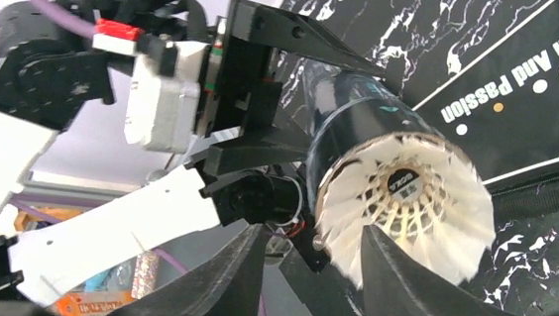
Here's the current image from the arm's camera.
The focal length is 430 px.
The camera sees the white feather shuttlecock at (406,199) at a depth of 19 cm.
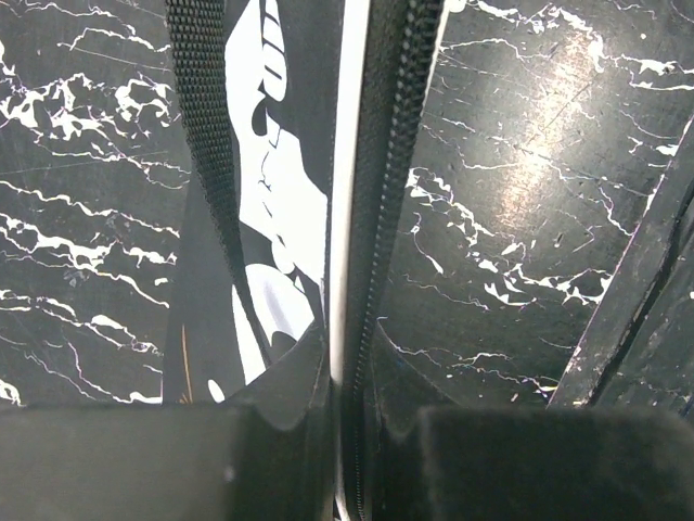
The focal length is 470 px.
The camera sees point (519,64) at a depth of 32 cm.
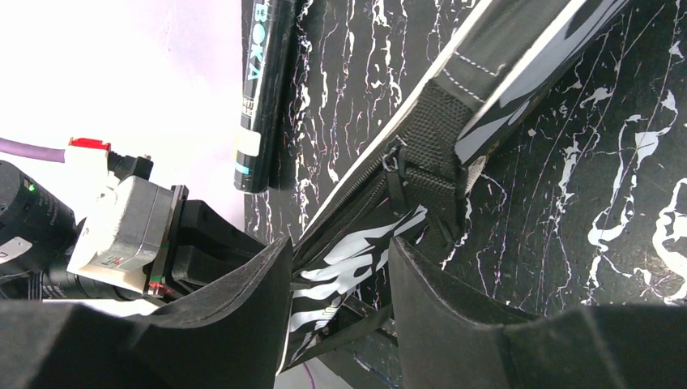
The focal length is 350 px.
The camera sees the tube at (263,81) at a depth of 57 cm.
